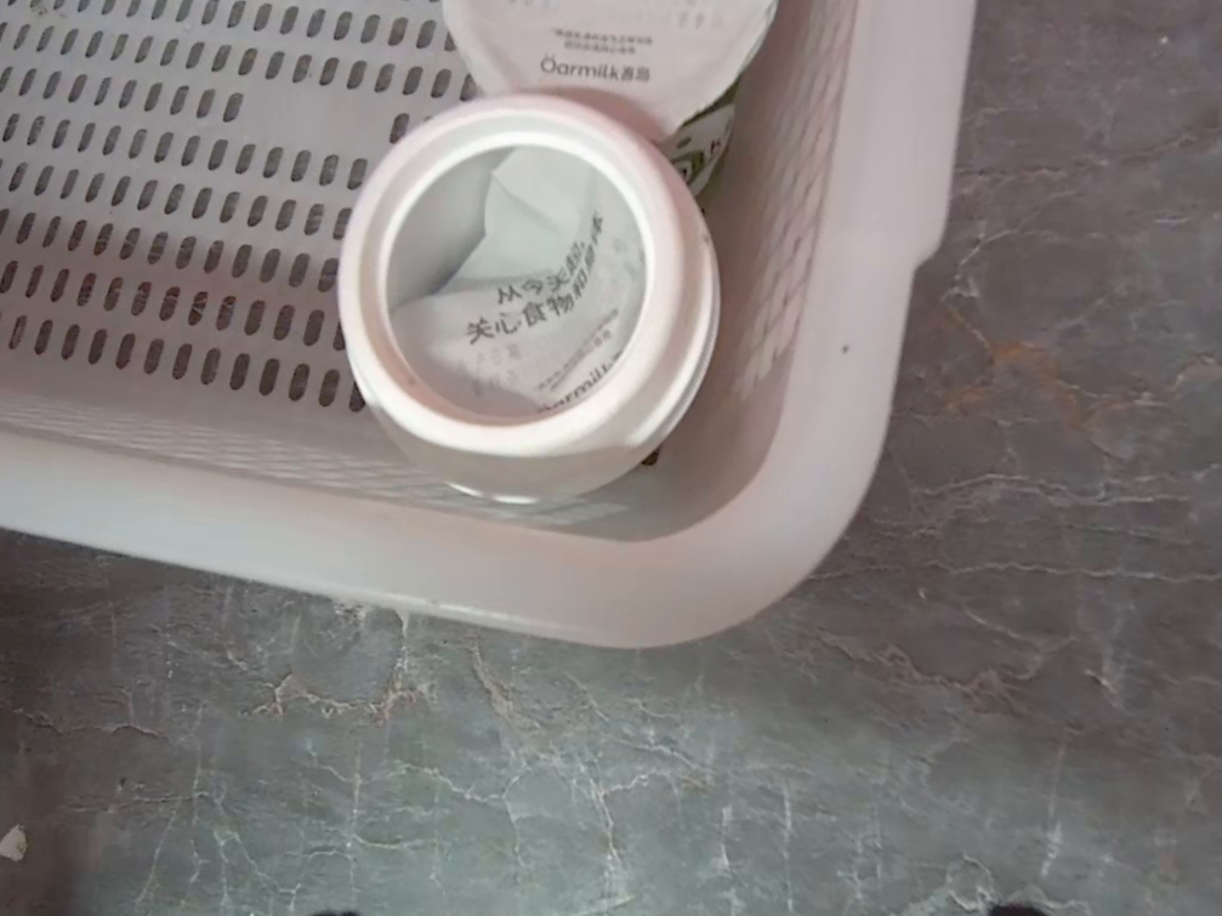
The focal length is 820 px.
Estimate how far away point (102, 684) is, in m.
0.231
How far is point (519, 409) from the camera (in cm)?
15.0
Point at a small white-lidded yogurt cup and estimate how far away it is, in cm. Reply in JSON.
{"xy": [533, 408], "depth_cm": 15.0}
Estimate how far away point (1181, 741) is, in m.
0.199
